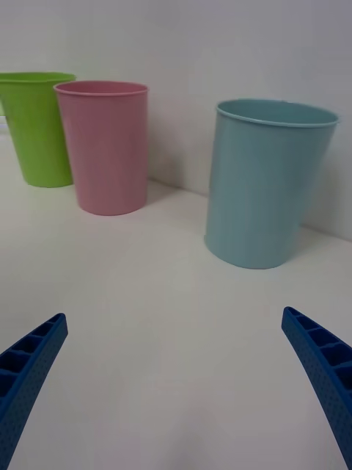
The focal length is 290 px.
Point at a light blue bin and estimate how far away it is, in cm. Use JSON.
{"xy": [272, 183], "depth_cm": 36.6}
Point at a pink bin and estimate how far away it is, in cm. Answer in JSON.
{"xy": [106, 146], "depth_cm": 49.4}
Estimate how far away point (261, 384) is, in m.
0.300
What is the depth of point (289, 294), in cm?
41.1
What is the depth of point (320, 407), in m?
0.282
